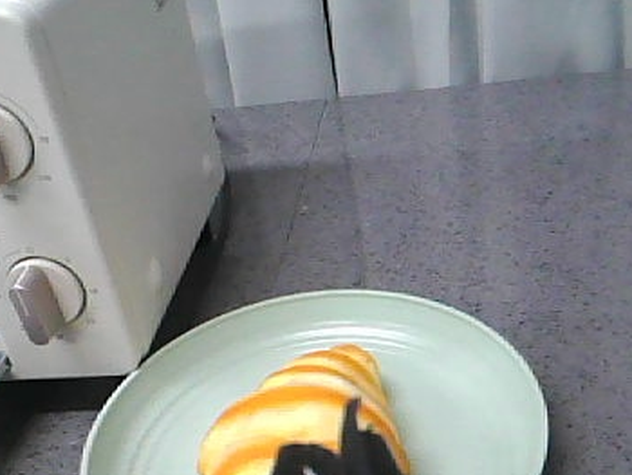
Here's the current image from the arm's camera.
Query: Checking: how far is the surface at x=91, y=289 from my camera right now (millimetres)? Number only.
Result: 398
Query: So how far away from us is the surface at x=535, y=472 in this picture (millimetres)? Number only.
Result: 334
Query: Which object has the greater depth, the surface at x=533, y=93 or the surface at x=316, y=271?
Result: surface at x=533, y=93
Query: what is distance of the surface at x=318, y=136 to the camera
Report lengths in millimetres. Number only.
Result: 702
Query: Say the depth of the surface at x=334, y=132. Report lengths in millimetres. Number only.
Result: 700
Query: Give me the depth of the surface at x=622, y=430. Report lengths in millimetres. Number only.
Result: 383
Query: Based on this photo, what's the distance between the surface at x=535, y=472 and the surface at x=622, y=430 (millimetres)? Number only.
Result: 70
